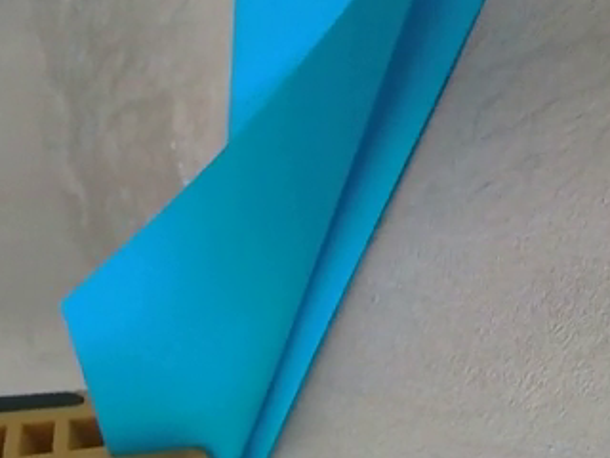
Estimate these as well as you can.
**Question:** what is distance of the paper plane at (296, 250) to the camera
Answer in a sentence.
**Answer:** By my estimate, the paper plane at (296, 250) is 161 millimeters from the camera.

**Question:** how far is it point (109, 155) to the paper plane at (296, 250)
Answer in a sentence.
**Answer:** Between point (109, 155) and the paper plane at (296, 250), the distance is 122 millimeters.

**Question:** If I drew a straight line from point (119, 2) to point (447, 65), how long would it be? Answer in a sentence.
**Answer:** Measured in 3D, the distance from point (119, 2) to point (447, 65) is 135 millimeters.

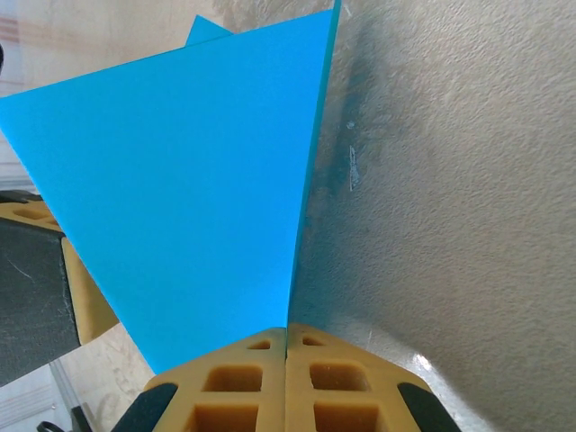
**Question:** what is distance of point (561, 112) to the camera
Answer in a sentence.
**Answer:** By my estimate, point (561, 112) is 65 millimeters from the camera.

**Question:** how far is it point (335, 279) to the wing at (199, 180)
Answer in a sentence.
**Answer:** Between point (335, 279) and the wing at (199, 180), the distance is 51 millimeters.

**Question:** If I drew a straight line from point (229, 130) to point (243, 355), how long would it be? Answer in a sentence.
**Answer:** Measured in 3D, the distance from point (229, 130) to point (243, 355) is 53 millimeters.

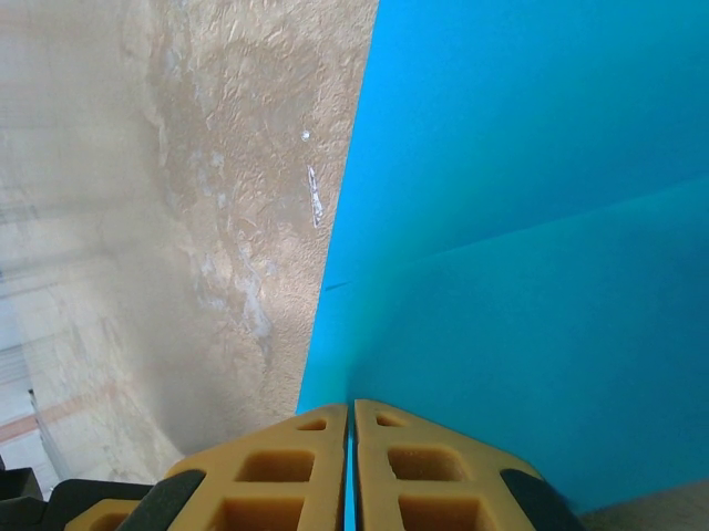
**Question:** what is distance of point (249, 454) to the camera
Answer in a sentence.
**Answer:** By my estimate, point (249, 454) is 69 millimeters from the camera.

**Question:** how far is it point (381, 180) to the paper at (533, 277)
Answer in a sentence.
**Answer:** Between point (381, 180) and the paper at (533, 277), the distance is 30 millimeters.

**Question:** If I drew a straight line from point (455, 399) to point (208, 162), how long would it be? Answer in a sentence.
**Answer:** Measured in 3D, the distance from point (455, 399) to point (208, 162) is 85 millimeters.

